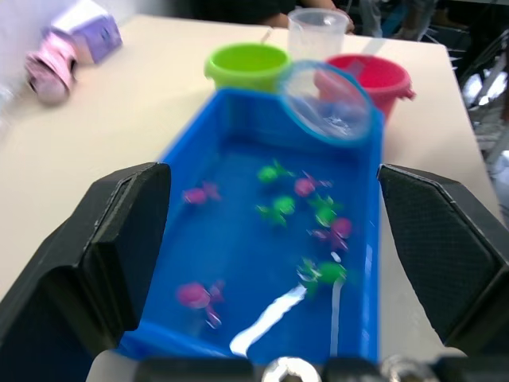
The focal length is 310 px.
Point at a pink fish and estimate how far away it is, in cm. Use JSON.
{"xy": [196, 195], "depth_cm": 32.5}
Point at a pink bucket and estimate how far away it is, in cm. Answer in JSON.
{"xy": [375, 75], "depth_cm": 40.1}
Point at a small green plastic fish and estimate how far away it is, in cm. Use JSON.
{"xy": [283, 206], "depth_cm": 30.5}
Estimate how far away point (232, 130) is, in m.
0.390
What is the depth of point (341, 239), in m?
0.277
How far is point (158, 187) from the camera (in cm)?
8.5
